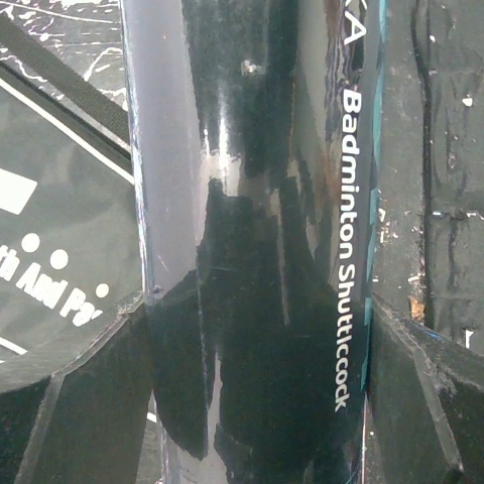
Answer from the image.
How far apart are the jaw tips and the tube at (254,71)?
~0.083 metres
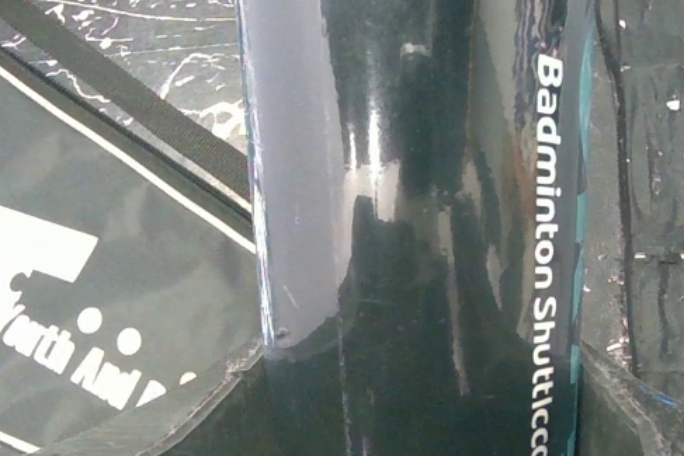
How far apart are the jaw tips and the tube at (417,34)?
~0.081 metres
